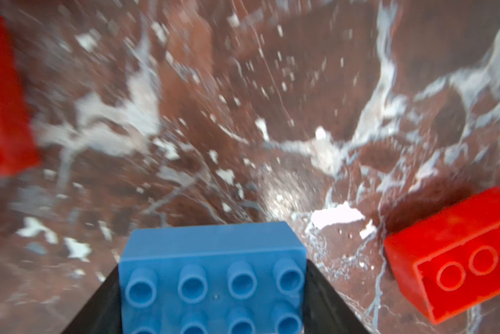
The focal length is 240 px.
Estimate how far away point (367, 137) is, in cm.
12.2
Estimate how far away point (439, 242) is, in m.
0.11
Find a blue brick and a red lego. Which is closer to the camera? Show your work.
Blue brick: pixel (211, 283), depth ≈ 7.9 cm
Red lego: pixel (485, 245), depth ≈ 10.8 cm
Depths: 7.9 < 10.8
Closer: blue brick
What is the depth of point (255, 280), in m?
0.08
